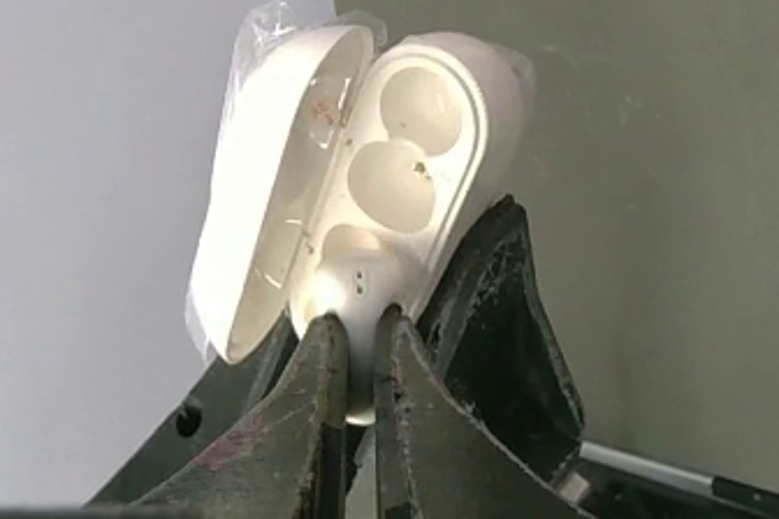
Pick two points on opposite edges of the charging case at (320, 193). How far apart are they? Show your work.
Actual span ≈ 4.2 cm
Edges: (215, 172), (472, 224)
Apparent span = sqrt((472 - 215)^2 + (224 - 172)^2) = 262 px
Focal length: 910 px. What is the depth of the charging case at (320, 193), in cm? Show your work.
Depth = focal length * actual span / apparent span = 910 * 4.2 / 262 = 14.6 cm
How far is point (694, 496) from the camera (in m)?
0.45
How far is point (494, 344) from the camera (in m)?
0.18
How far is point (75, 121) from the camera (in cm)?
63.2
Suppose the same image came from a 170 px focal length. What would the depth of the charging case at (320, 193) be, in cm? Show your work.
Depth = focal length * actual span / apparent span = 170 * 4.2 / 262 = 2.7 cm
